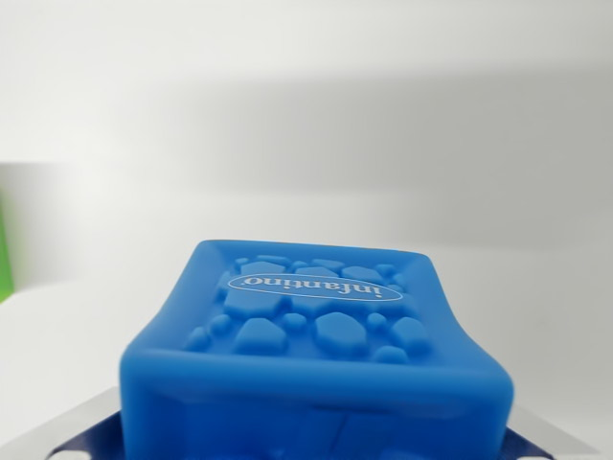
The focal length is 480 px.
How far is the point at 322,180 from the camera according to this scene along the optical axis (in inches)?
8.57

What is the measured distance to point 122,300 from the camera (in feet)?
0.767

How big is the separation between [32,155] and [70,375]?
0.360 feet

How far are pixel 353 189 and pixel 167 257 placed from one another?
0.304ft

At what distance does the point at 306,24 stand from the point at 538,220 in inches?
5.28

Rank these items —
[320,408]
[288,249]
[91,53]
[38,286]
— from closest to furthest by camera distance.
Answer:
[320,408]
[288,249]
[91,53]
[38,286]

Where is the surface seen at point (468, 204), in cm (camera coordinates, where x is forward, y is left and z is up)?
(22.0, -7.0, 1.2)

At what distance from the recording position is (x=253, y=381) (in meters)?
0.069

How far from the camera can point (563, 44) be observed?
20.1 centimetres

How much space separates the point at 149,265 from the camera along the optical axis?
22.9cm

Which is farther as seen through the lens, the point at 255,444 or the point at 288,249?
the point at 288,249

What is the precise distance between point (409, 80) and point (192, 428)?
172 mm

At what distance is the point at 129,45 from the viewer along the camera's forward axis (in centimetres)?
20.2

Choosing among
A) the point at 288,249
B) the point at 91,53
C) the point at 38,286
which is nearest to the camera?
the point at 288,249

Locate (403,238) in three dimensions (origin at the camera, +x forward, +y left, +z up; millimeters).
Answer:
(225, -41, -3)

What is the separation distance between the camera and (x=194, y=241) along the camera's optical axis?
226mm

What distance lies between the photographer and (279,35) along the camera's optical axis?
7.90 inches

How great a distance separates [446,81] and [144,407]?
0.180m

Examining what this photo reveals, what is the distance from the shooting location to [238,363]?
0.230 ft

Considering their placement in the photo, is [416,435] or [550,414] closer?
[416,435]

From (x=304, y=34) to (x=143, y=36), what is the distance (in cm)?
6.6

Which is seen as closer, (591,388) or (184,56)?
(184,56)

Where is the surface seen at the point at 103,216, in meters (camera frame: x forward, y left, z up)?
(0.222, 0.096, 0.007)
